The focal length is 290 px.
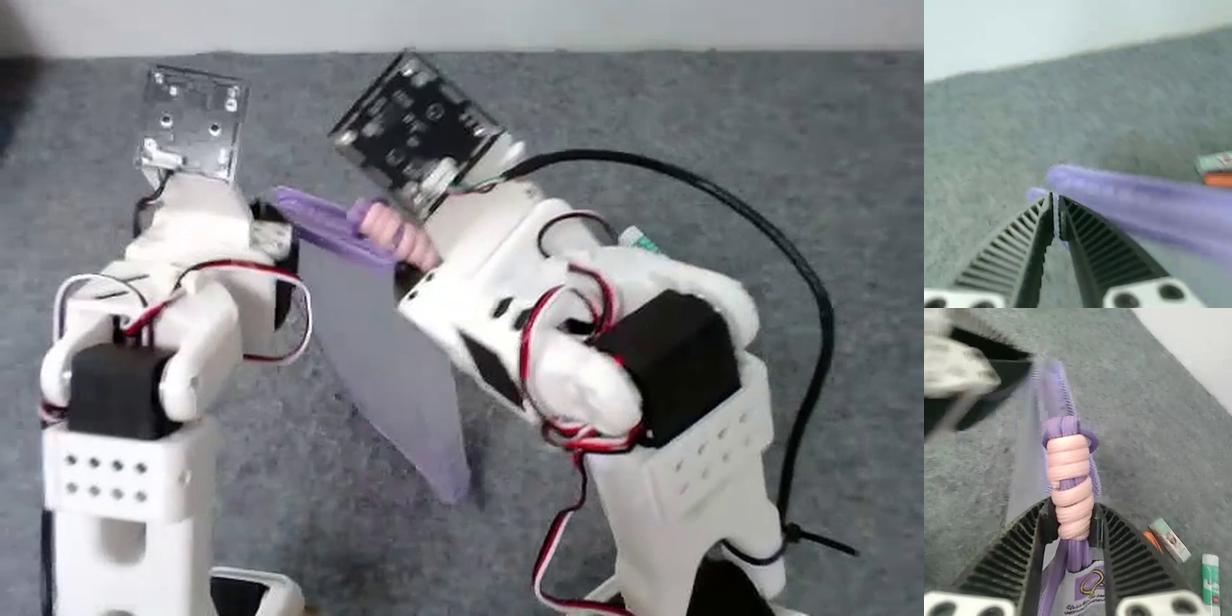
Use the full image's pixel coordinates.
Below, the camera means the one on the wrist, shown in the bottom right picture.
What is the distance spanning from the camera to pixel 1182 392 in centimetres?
47.3

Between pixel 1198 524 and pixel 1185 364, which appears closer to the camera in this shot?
pixel 1198 524

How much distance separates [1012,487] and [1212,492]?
0.926ft

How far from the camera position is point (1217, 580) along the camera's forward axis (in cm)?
35.2

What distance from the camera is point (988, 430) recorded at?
38.5cm

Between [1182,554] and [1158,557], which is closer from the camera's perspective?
[1158,557]

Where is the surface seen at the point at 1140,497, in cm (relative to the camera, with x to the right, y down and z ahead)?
(8.5, 4.8, 39.1)

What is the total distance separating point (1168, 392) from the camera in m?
0.468

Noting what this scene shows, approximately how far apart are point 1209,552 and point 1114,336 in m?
0.370

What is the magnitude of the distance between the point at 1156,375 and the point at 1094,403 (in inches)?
5.10

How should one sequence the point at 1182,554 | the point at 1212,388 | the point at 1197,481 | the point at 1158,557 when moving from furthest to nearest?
the point at 1212,388, the point at 1197,481, the point at 1182,554, the point at 1158,557

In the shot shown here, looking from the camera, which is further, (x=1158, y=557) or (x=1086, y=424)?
(x=1086, y=424)

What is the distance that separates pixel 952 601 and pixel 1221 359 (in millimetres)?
481

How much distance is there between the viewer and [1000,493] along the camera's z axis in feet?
1.175

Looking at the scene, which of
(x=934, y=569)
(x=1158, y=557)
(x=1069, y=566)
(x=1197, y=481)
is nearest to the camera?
(x=1158, y=557)

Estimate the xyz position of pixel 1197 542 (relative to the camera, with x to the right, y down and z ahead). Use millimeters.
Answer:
(160, 109, 382)

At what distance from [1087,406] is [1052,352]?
4.14 inches

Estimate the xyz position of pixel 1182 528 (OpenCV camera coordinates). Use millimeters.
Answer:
(141, 90, 385)

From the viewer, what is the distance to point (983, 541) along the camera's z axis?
1.099 ft

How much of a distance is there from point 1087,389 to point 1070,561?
1.155ft

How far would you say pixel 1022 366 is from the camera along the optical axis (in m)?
0.185

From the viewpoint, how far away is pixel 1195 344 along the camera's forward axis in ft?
1.488

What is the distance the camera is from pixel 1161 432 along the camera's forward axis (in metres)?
0.436
